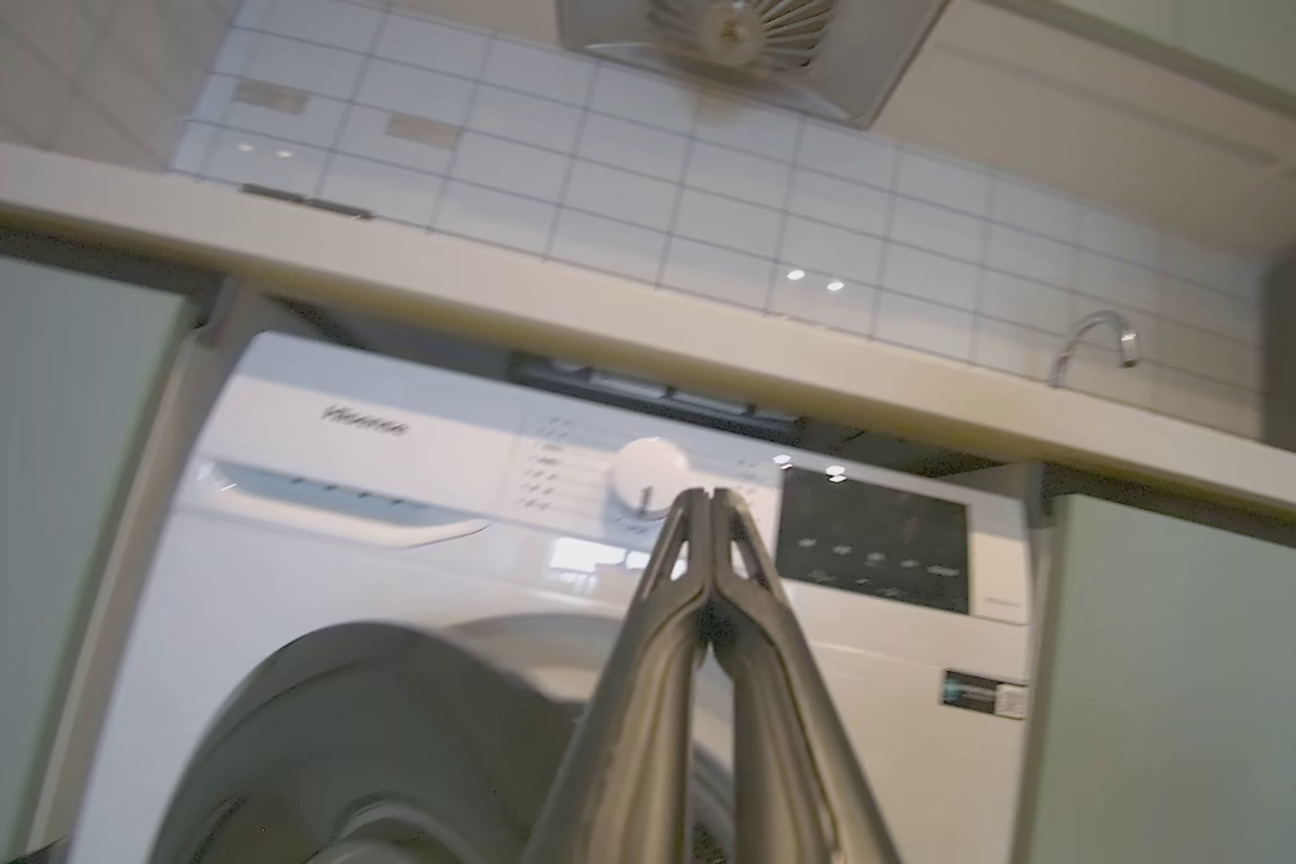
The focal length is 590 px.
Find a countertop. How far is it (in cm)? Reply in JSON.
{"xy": [664, 336], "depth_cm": 38.1}
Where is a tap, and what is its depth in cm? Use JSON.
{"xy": [1128, 343], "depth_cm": 90.3}
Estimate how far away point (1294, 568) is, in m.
0.43
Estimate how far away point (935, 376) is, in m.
0.40
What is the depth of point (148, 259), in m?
0.39
